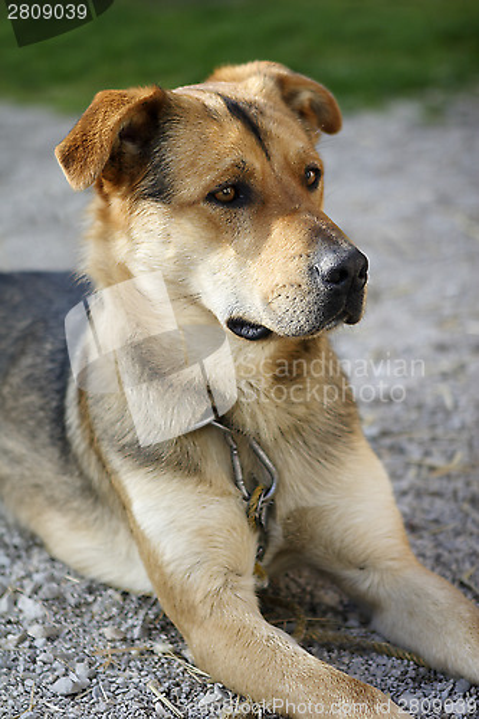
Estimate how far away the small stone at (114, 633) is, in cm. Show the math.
Opposite edges: (102, 633), (124, 633)
Physical span ≈ 8.6 cm
Span in pixels = 124 − 102 = 22 px
Focal length ≈ 790 px
Distance = focal length × physical span / span in pixels = 790 × 8.6 / 22 = 308.8 cm
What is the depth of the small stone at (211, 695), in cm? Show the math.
Opposite edges: (199, 706), (220, 687)
Physical span ≈ 9.8 cm
Span in pixels = √((220 − 199)² + (706 − 687)²) = 28 px
Distance = focal length × physical span / span in pixels = 790 × 9.8 / 28 = 276.5 cm
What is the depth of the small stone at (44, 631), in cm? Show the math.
Opposite edges: (27, 630), (60, 633)
Physical span ≈ 13.2 cm
Span in pixels = √((60 − 27)² + (633 − 630)²) = 33 px
Distance = focal length × physical span / span in pixels = 790 × 13.2 / 33 = 316.0 cm
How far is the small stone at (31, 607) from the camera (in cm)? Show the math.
Opposite edges: (18, 607), (44, 607)
Physical span ≈ 10.8 cm
Span in pixels = 44 − 18 = 26 px
Distance = focal length × physical span / span in pixels = 790 × 10.8 / 26 = 328.2 cm
